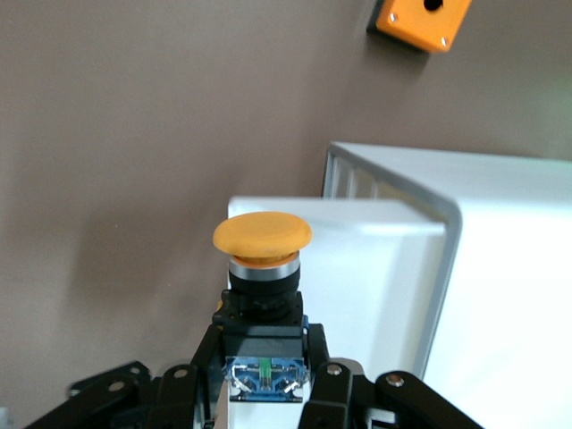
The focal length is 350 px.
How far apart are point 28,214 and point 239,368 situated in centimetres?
42.7

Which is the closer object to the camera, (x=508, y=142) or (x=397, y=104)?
(x=397, y=104)

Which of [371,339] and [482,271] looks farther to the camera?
[371,339]

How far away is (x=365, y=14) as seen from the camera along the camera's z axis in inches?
15.92

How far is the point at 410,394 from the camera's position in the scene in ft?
0.331

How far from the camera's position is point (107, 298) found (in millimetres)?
490

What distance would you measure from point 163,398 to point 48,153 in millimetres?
419

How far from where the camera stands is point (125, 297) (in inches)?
19.44

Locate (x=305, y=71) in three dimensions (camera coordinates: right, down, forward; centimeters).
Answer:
(2.1, -17.5, 41.9)

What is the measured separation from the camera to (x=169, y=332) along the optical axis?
0.526 m

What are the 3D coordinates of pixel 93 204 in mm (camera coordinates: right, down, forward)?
(-249, -15, 440)

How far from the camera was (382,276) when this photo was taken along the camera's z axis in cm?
21.1

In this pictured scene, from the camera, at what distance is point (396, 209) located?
0.761ft

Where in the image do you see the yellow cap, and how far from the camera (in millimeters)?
(262, 236), 131 millimeters

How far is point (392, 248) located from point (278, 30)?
313mm

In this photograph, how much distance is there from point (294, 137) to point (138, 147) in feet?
0.635

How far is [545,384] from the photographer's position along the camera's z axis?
0.254m

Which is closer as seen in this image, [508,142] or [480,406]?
[480,406]
